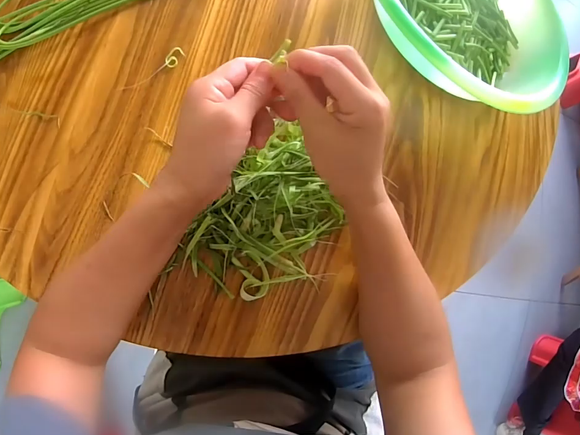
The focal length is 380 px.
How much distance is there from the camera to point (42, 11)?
0.319 m

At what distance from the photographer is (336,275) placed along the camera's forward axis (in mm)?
366

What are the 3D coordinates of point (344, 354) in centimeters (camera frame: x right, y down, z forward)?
(7.7, 17.6, 46.4)

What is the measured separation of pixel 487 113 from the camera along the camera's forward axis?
1.354 feet

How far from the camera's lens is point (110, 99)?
33.7 centimetres

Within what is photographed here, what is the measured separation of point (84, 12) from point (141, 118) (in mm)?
158

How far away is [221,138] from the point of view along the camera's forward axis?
0.241 meters

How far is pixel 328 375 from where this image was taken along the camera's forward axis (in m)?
0.464

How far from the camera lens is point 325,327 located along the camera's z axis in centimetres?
36.1

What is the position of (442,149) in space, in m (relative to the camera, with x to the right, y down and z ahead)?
(0.175, -0.071, 0.396)

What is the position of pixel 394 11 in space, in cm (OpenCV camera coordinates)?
(10.5, -18.0, 29.7)

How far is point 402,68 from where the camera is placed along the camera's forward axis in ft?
1.296

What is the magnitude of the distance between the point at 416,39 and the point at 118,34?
12.18 inches

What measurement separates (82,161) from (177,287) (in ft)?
0.518

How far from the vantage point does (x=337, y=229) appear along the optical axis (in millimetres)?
366

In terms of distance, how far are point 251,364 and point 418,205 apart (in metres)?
0.278
